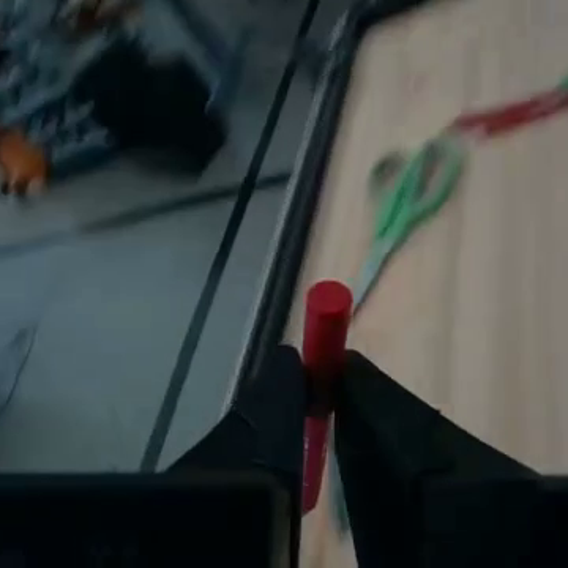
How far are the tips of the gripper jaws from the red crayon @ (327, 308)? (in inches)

1.1

